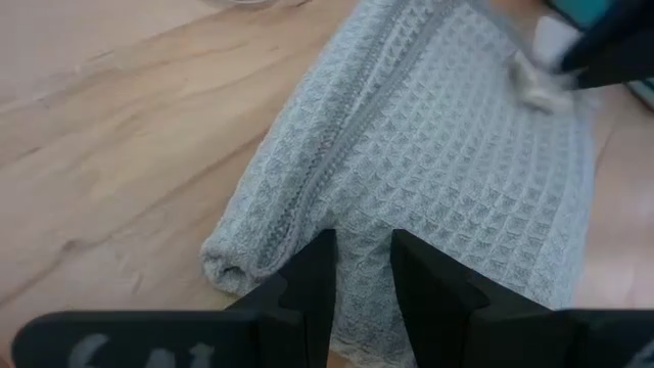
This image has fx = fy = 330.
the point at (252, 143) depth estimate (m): 0.102
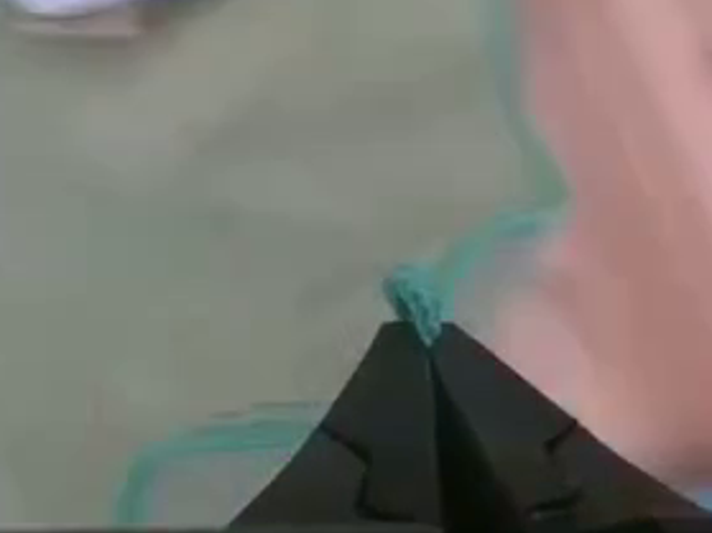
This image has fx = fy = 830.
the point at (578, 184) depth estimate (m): 0.208
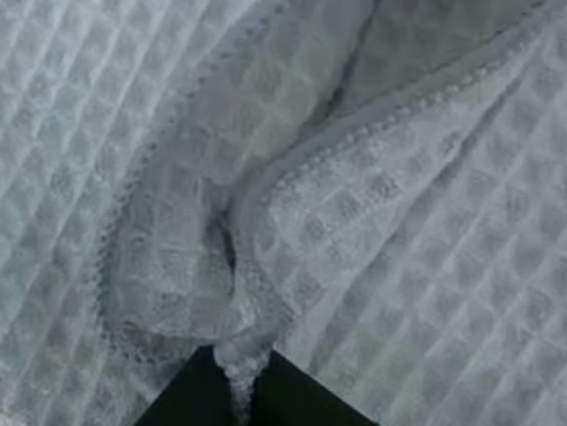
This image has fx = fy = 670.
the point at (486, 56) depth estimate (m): 0.132
